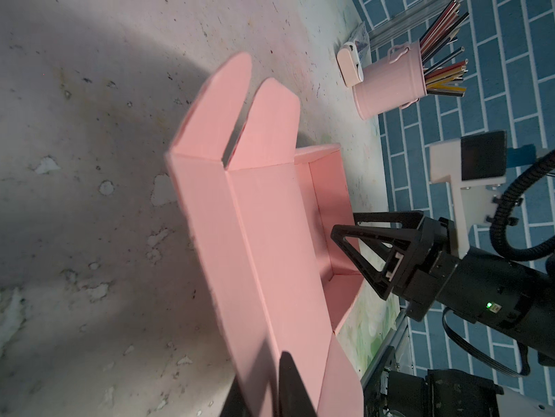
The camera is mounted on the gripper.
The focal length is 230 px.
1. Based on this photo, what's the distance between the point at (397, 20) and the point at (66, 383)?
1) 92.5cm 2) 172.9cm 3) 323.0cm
1
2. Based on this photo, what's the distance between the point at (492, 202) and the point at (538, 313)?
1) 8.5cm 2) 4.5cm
1
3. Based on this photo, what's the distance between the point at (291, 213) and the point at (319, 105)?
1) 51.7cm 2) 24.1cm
2
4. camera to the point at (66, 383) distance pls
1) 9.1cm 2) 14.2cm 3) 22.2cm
1
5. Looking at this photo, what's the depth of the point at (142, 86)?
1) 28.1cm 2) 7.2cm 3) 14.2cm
3
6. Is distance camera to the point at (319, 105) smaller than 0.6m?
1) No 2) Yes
2
